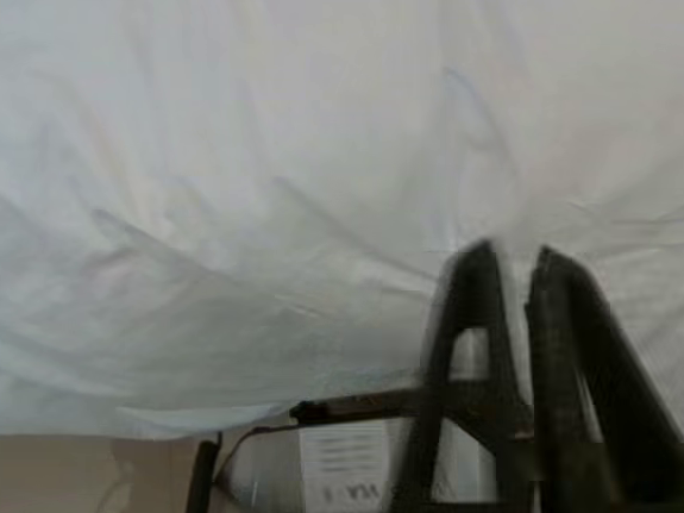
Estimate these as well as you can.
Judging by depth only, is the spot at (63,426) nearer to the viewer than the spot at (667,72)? No.
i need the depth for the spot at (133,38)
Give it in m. About 0.501 m from the camera.
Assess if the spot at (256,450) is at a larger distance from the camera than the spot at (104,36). Yes.
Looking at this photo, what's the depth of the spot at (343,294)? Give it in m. Its depth is about 0.526 m.
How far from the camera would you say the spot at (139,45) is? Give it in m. About 0.499 m.
